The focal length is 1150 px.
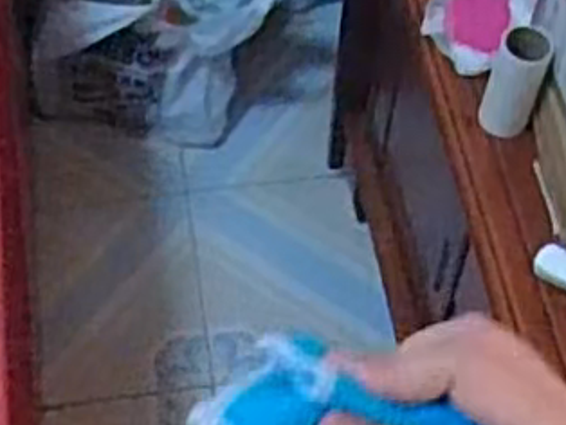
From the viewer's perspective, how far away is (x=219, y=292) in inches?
62.32

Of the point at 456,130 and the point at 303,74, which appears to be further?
the point at 303,74

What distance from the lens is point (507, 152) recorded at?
1006mm

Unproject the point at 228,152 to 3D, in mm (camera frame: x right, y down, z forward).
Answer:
(-83, -91, 1754)

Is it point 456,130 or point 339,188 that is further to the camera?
point 339,188

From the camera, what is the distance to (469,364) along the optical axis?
1.066 feet

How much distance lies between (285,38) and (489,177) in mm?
940

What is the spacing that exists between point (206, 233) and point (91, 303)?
19.4 cm

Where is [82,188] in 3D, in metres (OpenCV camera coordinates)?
(-0.290, -0.035, 1.693)

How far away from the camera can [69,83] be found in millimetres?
1674

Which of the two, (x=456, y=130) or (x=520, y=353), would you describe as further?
(x=456, y=130)

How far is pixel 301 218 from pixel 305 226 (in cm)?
1.2

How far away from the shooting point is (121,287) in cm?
158.6

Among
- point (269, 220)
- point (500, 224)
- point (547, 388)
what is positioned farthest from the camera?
point (269, 220)

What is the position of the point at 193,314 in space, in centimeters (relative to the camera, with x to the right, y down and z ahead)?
(-11.9, 13.7, 156.1)

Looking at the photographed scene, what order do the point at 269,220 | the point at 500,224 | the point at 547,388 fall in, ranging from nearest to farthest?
1. the point at 547,388
2. the point at 500,224
3. the point at 269,220

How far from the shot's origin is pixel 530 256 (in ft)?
3.143

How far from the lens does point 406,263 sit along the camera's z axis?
142.2 cm

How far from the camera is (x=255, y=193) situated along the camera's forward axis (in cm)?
171.8

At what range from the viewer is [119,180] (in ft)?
5.563

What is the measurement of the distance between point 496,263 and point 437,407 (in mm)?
655

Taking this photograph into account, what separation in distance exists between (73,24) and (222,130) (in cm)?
27.3

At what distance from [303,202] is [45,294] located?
1.301 feet
